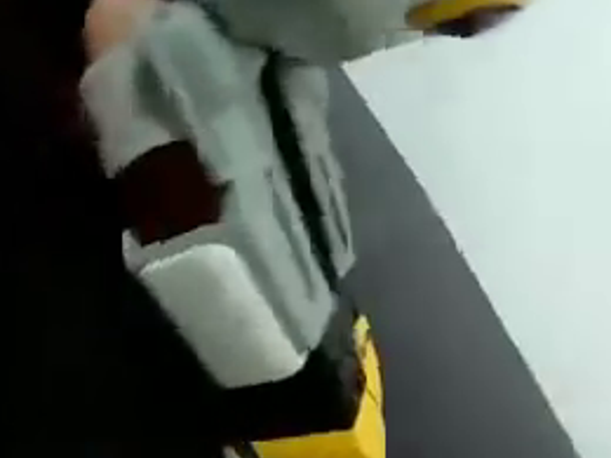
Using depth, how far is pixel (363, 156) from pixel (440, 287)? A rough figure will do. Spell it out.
one hundred fifty-one millimetres
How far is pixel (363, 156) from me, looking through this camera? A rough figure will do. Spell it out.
four hundred fifty-nine millimetres
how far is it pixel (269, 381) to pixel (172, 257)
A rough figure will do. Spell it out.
thirty-four millimetres
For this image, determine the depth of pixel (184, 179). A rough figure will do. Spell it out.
seventy-six millimetres
